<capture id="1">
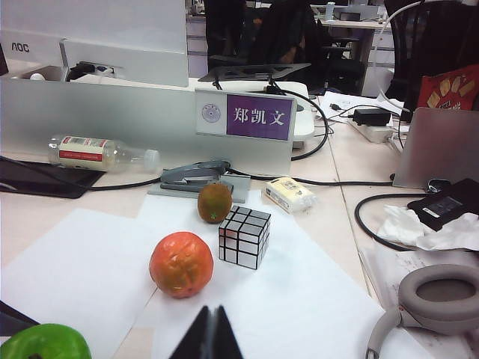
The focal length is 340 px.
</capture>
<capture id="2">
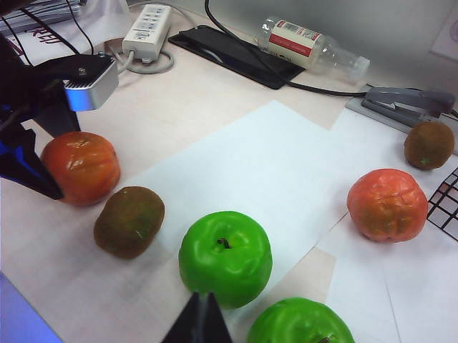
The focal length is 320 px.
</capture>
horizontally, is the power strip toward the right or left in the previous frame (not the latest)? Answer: Right.
